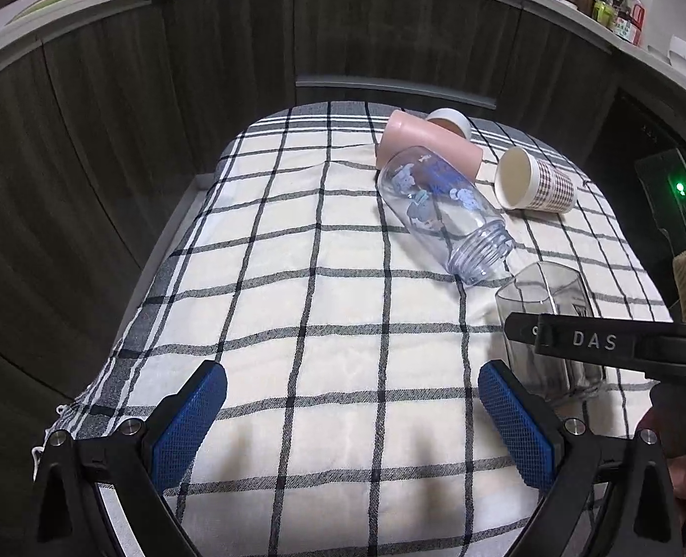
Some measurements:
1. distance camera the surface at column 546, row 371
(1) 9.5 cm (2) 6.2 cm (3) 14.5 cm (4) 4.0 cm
(3) 14.5 cm
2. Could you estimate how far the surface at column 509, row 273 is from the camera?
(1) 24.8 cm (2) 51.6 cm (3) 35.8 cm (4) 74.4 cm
(1) 24.8 cm
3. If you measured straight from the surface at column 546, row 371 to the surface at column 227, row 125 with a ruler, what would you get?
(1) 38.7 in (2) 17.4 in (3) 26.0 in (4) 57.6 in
(1) 38.7 in
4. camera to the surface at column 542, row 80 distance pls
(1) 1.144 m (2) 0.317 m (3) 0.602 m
(3) 0.602 m
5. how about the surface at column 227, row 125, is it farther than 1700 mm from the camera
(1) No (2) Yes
(1) No
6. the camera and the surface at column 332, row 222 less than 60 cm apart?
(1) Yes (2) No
(1) Yes
